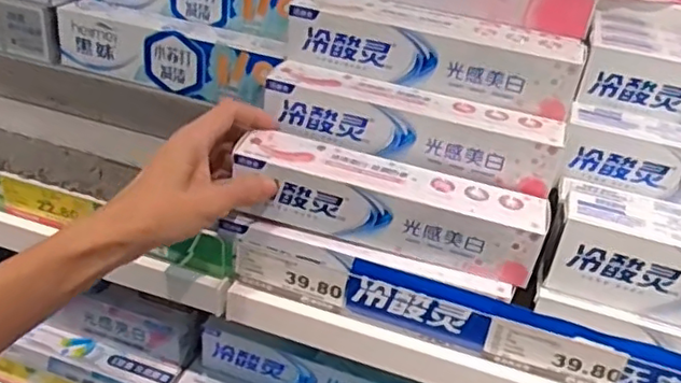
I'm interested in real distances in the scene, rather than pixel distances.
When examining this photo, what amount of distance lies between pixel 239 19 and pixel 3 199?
262mm

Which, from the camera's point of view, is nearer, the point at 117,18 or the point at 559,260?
the point at 559,260

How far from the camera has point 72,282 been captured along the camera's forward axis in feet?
1.336

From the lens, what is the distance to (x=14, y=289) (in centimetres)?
38.5

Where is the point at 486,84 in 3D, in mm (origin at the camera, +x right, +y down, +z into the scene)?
(110, -81, 487)

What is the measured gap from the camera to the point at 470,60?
48.1cm

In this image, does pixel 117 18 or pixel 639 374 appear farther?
pixel 117 18

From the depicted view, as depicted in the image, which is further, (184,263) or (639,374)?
(184,263)

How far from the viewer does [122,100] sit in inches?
26.62

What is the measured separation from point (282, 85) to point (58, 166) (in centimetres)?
24.4

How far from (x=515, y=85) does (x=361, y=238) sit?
0.528ft

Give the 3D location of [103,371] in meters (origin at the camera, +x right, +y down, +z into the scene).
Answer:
(-0.239, 0.182, 0.653)

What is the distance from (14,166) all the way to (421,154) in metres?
0.392

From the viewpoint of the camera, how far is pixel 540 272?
456 mm

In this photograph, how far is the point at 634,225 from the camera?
426 mm

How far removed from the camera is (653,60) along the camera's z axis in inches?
19.19

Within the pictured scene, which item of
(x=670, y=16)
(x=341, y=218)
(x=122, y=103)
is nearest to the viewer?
(x=341, y=218)

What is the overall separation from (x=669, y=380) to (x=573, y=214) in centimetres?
13.0

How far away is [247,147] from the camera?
477 millimetres

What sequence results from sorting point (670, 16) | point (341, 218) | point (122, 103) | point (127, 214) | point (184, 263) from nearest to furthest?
1. point (127, 214)
2. point (341, 218)
3. point (184, 263)
4. point (670, 16)
5. point (122, 103)

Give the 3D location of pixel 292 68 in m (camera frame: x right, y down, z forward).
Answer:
(-0.038, -0.097, 0.510)

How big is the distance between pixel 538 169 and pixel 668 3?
0.251 m

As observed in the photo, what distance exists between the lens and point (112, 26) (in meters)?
0.574
